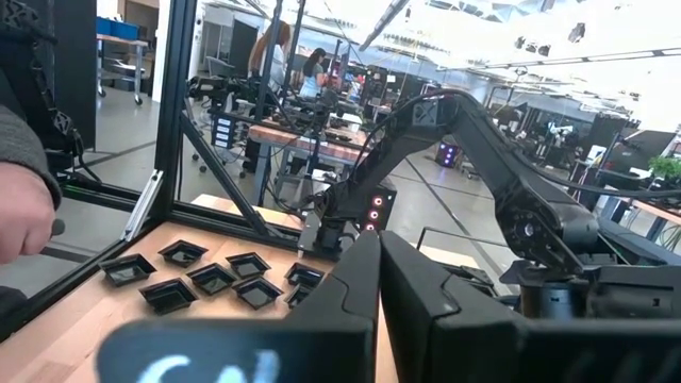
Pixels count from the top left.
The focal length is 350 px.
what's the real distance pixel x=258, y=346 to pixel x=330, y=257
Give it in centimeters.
69 centimeters
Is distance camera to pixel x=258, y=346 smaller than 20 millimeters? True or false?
False
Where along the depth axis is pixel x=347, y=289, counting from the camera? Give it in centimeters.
7 centimeters
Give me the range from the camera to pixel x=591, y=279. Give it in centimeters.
30 centimeters
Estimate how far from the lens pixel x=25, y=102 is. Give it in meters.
0.61 meters
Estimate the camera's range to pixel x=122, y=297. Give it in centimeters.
49 centimeters
